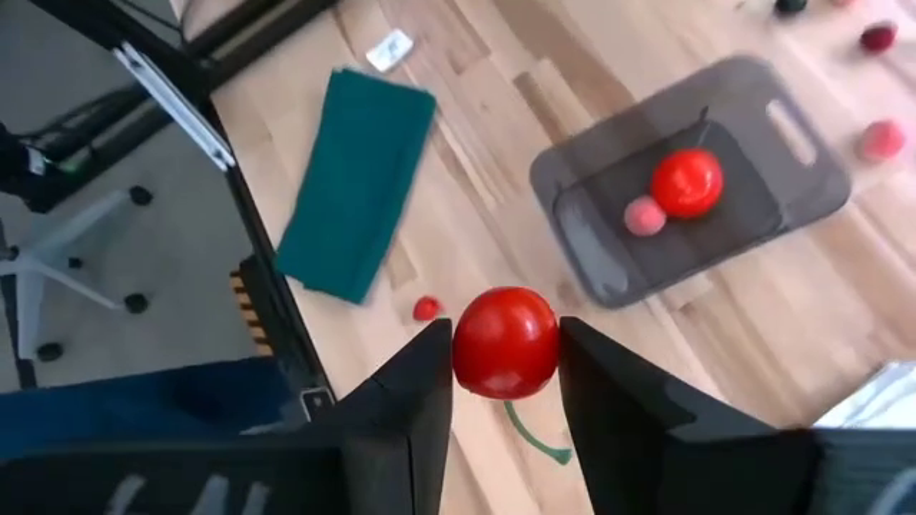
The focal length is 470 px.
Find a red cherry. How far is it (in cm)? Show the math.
Position in the image: (504, 341)
Opposite edges: (506, 286), (506, 399)
Apparent span = 399 - 286 = 113 px
Actual span ≈ 2.5 cm
Depth = focal length × actual span / apparent span = 470 × 2.5 / 113 = 10.4 cm
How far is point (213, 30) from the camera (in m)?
0.580
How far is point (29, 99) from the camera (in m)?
1.919
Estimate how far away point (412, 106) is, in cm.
50.1
